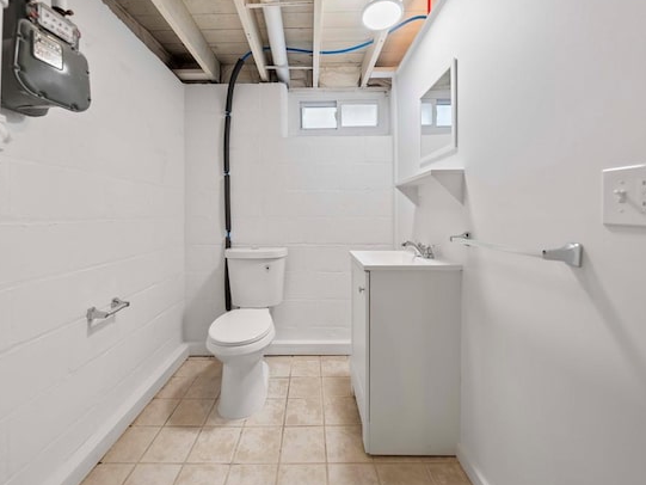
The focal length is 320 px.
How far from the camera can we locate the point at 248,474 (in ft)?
4.40

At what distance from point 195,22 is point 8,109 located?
1.39m

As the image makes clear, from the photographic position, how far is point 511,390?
3.53 feet

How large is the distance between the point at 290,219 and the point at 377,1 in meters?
1.46

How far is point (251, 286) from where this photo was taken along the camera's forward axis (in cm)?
228

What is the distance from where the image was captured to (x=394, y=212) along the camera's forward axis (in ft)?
8.12

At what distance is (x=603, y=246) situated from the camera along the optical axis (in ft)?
2.42

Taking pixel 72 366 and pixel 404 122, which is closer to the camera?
pixel 72 366

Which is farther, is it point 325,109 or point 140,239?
point 325,109

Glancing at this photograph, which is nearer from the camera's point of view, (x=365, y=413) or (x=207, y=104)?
(x=365, y=413)

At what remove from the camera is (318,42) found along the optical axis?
6.08 ft

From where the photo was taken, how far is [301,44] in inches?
88.0

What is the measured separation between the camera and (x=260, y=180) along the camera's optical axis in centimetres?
243

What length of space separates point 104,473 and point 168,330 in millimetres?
945

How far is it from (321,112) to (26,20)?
6.56ft

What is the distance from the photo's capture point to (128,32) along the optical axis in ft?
5.32

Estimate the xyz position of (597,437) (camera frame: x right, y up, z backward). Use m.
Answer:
(0.63, -0.45, -0.77)

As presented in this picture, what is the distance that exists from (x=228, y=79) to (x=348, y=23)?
106 cm

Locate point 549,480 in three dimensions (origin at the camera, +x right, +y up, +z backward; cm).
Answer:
(63, -66, -92)

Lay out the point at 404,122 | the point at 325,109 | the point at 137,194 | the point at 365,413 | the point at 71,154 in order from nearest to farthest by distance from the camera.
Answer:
the point at 71,154, the point at 365,413, the point at 137,194, the point at 404,122, the point at 325,109

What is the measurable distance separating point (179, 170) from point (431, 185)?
1.76 metres

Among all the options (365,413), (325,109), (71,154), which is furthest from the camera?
(325,109)

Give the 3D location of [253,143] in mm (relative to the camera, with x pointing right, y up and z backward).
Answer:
(-543, 764, -2409)
